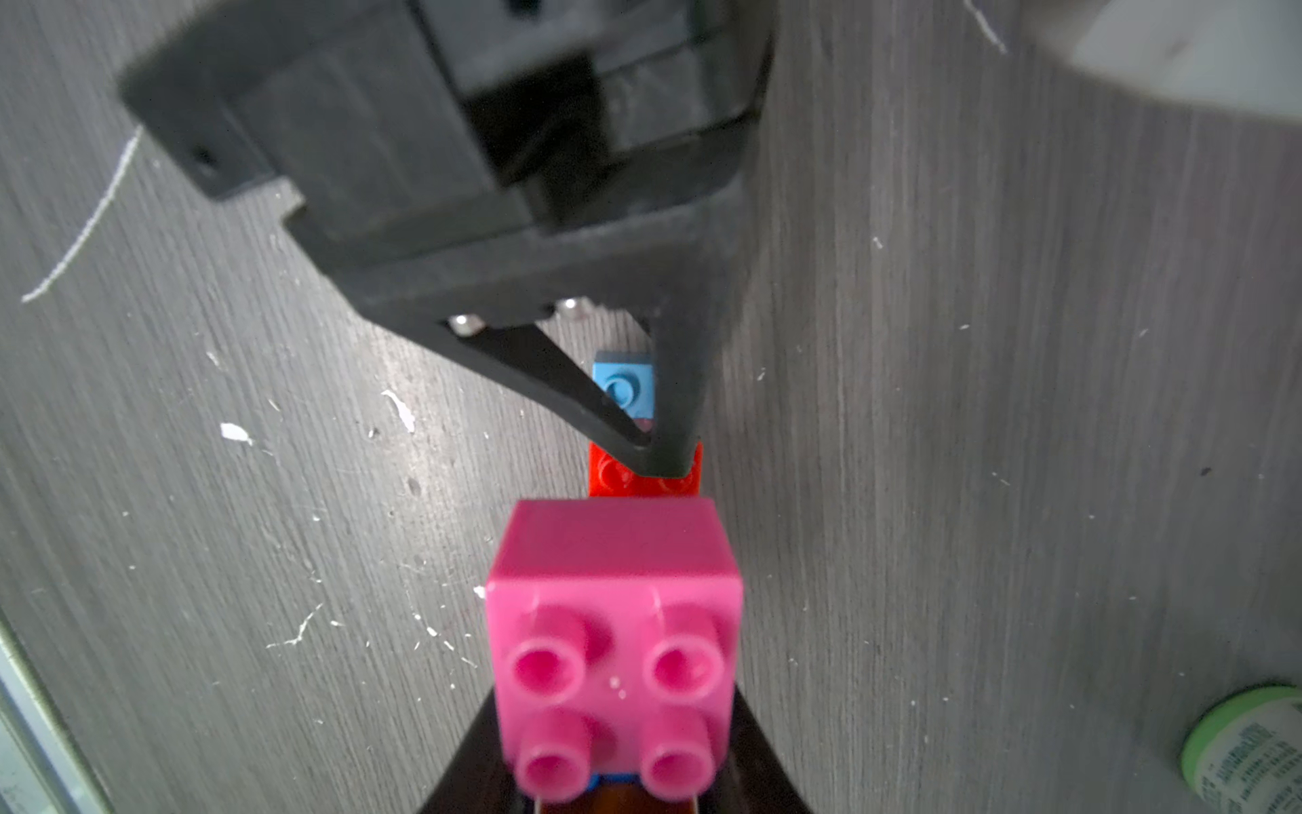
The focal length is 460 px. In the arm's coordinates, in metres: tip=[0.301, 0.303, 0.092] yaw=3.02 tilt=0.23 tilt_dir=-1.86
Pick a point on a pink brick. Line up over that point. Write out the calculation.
Pink brick: at (612, 578)
Going straight down, the gripper lands at: (628, 503)
Offset right in the image ≈ -0.004 m
Offset up in the image ≈ 0.040 m, ignoring height (the point only appears below the landing spot because of the viewpoint)
Image right, in the arm's axes = (cos(yaw), sin(yaw)) = (cos(3.02), sin(3.02)) = (-0.993, 0.121)
Image up, in the arm's axes = (-sin(yaw), cos(yaw)) = (-0.121, -0.993)
Move = offset right × image right + offset up × image up = -0.004 × (-0.993, 0.121) + 0.040 × (-0.121, -0.993) = (-0.001, -0.040) m
Goal = tip + move = (0.301, 0.303) + (-0.001, -0.040) = (0.300, 0.263) m
Distance to move = √((-0.001)² + (-0.040)²) = 0.040 m
Lined up to begin with (within 0.02 m)? 0.040 ≥ 0.02, so no
